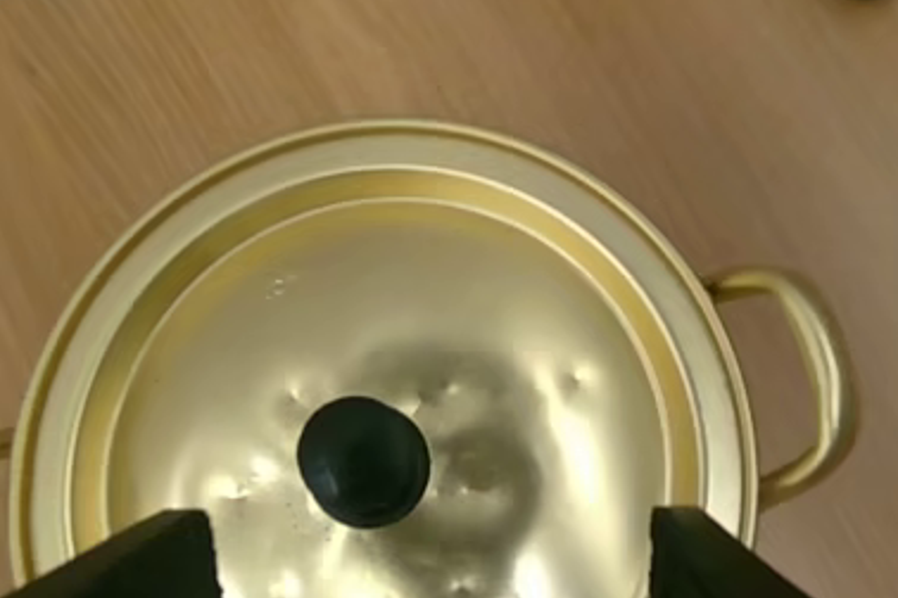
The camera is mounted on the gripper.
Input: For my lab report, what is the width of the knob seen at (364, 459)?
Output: 2.8 cm
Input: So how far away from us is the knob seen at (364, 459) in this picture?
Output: 18.3 cm
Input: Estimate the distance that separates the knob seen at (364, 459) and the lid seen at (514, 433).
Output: 4.0 cm
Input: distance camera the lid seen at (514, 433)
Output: 21.1 cm
